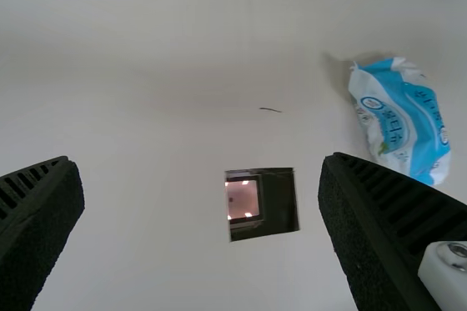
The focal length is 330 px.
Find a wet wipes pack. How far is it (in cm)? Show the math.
Location: (396, 107)
Edges: (366, 134), (437, 109)
Size in pixels = √((437 − 366)² + (134 − 109)²) = 75 px
Real size ≈ 7.1 cm
Distance from the camera = focal length × real size ÷ size in pixels = 330 × 7.1 ÷ 75 = 31.2 cm
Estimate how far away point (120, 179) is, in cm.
25.7
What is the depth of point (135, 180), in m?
0.261
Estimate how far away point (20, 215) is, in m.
0.083
